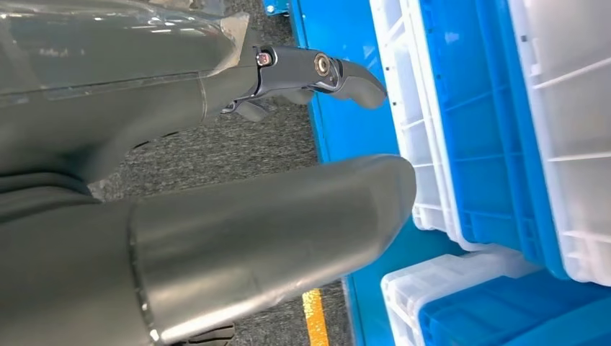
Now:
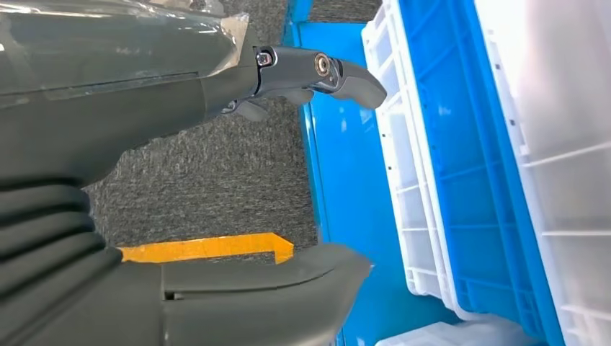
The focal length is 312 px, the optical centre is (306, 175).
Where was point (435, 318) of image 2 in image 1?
[442, 250]
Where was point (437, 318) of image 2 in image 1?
[444, 250]
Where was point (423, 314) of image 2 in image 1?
[430, 247]
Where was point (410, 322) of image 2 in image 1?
[417, 256]
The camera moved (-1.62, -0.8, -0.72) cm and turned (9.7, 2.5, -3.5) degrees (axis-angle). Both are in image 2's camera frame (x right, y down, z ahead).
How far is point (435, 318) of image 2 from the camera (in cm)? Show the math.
Match in image 1: (442, 250)
Lens distortion: small
Corrected for the turn = (442, 250) rotated by (-9.7, -2.5, 3.5) degrees = (427, 315)
Parallax in x = 427 - 435 = -8 px, too small to triangulate
Depth by eye: about 46.8 cm
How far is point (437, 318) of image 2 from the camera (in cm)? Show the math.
Match in image 1: (444, 250)
Lens distortion: small
Corrected for the turn = (444, 250) rotated by (-9.7, -2.5, 3.5) degrees = (429, 315)
Parallax in x = 429 - 437 = -8 px, too small to triangulate
Depth by eye: about 46.9 cm
